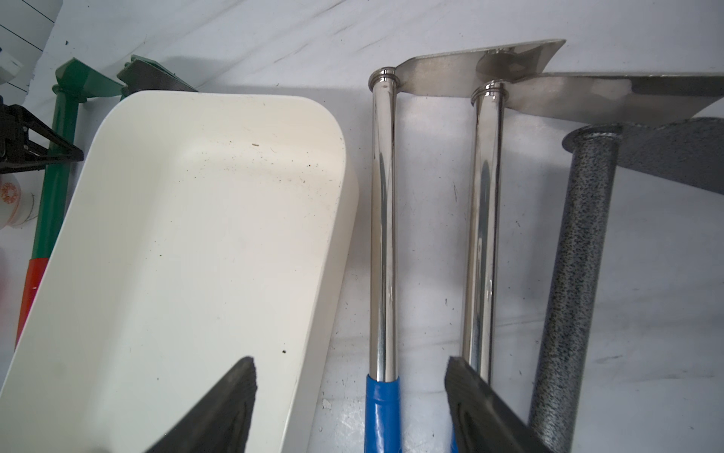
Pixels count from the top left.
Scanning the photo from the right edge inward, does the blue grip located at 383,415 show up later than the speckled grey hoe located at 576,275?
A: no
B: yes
B

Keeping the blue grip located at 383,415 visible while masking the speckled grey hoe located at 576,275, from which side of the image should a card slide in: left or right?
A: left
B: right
B

